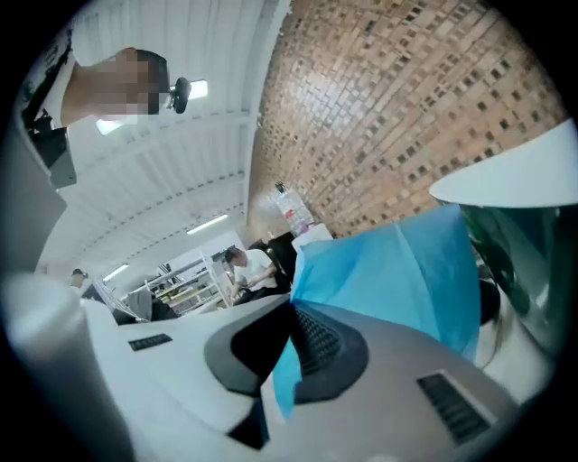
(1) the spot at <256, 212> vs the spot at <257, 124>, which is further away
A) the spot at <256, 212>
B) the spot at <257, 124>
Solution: A) the spot at <256, 212>
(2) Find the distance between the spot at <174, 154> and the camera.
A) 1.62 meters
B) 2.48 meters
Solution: A) 1.62 meters
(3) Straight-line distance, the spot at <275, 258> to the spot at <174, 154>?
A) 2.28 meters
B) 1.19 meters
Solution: A) 2.28 meters
